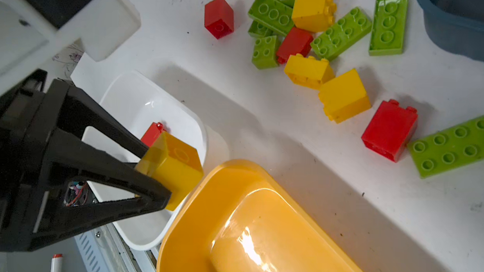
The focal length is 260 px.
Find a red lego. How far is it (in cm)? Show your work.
Position in the image: (387, 135)
Edges: (377, 152), (402, 109)
Apparent size = sqrt((402 - 377)^2 + (152 - 109)^2) = 50 px
Physical size ≈ 4.1 cm
Depth = focal length * physical size / apparent size = 260 * 4.1 / 50 = 21.3 cm
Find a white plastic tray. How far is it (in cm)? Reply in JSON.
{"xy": [134, 101], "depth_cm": 43.1}
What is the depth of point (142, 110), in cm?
44.6
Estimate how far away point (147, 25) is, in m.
0.522
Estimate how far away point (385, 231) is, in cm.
24.1
